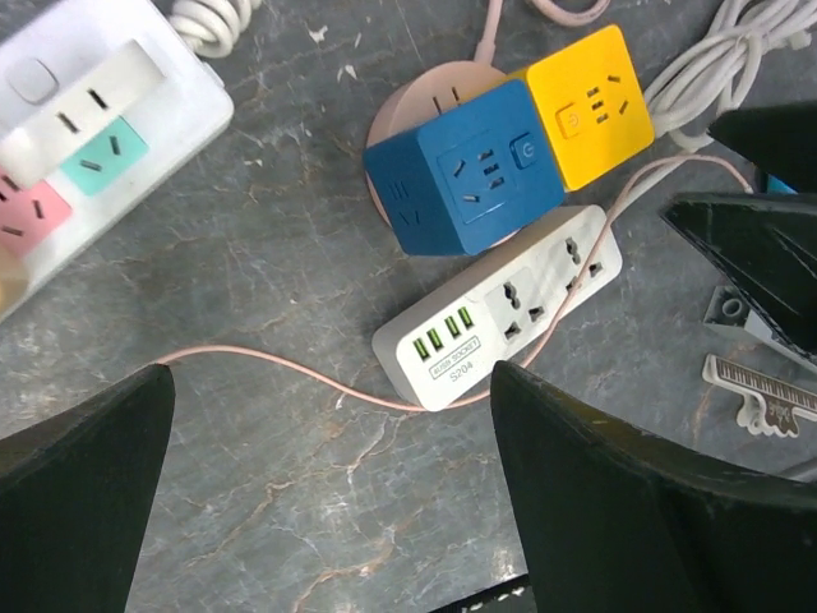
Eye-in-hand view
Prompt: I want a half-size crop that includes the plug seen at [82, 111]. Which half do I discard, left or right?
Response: Right.

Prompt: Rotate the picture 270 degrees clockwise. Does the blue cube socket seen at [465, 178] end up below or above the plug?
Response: Above.

